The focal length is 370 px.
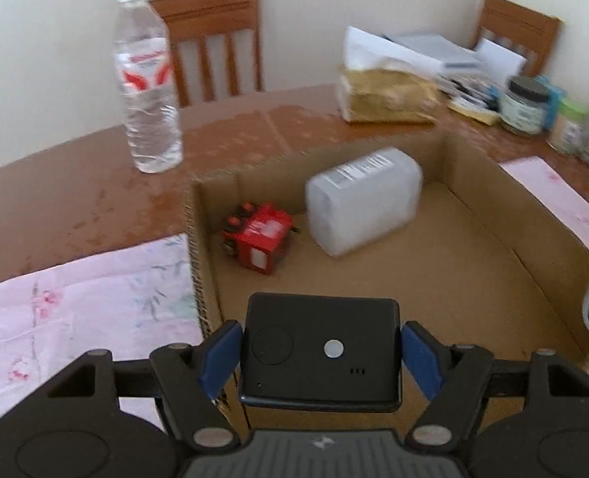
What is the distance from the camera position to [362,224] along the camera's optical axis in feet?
0.91

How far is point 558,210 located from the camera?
0.34 meters

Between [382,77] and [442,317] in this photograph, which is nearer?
[442,317]

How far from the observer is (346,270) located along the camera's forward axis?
0.931ft

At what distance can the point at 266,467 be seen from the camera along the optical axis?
52 mm

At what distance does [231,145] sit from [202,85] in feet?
2.46

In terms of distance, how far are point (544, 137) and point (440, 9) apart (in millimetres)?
1045

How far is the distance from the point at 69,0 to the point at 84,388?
1183mm

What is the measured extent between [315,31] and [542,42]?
793mm

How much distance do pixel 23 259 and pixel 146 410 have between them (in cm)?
24.0

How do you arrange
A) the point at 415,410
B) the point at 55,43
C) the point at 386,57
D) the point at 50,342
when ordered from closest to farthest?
1. the point at 415,410
2. the point at 50,342
3. the point at 386,57
4. the point at 55,43

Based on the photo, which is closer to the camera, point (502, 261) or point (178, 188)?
point (502, 261)

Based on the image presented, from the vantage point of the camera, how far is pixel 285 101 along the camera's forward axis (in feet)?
1.78

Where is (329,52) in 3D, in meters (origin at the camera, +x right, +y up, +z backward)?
(0.113, 0.661, -1.191)

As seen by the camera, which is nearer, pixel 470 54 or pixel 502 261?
pixel 502 261

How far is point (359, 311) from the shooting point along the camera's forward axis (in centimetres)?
15.0

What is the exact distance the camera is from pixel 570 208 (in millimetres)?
345

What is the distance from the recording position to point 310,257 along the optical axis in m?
0.29

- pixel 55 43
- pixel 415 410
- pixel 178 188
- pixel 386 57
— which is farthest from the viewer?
pixel 55 43

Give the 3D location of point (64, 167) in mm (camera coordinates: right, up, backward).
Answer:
(-325, 100, -444)

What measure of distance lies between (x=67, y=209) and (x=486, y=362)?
0.44 meters

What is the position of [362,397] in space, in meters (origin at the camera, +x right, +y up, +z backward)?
(0.025, -0.060, -0.130)

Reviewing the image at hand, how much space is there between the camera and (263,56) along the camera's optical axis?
3.698 feet
